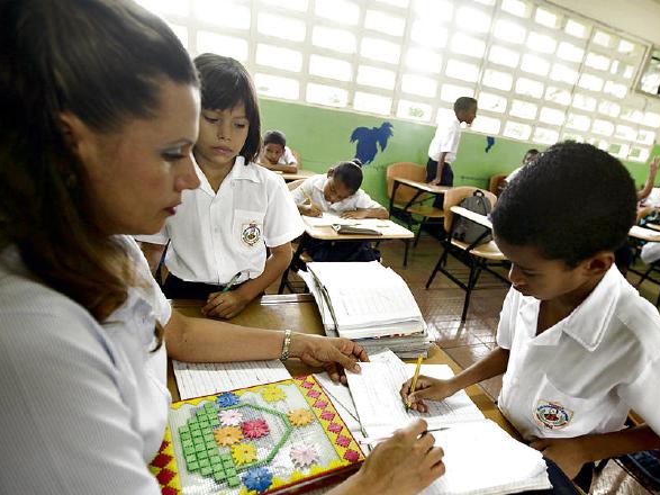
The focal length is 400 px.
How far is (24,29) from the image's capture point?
0.36 metres

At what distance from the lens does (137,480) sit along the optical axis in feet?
1.28

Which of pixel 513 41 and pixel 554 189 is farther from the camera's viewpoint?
pixel 513 41

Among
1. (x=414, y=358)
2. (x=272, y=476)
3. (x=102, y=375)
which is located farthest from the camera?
(x=414, y=358)

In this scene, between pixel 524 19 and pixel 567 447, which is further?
pixel 524 19

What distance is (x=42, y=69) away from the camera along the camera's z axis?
1.20ft

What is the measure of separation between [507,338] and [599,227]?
0.51m

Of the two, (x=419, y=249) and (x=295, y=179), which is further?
(x=419, y=249)

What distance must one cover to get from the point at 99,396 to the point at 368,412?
0.58 meters

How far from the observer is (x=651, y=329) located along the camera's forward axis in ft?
2.70

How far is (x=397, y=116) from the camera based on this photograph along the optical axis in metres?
5.07

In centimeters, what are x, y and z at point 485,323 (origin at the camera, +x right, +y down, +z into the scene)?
(130, 64, 331)

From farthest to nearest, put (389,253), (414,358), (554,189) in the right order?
1. (389,253)
2. (414,358)
3. (554,189)

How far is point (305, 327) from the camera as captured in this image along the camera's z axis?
1139 mm

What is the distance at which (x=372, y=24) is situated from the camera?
4.55 meters

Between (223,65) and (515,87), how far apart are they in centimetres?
544

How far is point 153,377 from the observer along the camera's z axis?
0.60 m

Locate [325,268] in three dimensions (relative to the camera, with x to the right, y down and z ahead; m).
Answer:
(-0.01, 0.07, 1.28)

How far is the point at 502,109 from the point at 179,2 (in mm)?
4320

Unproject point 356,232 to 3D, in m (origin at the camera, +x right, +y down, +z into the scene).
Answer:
(0.18, -0.10, 2.68)

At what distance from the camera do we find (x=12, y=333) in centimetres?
32

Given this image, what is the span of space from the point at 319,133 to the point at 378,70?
104cm

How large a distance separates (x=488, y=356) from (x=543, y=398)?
0.77ft
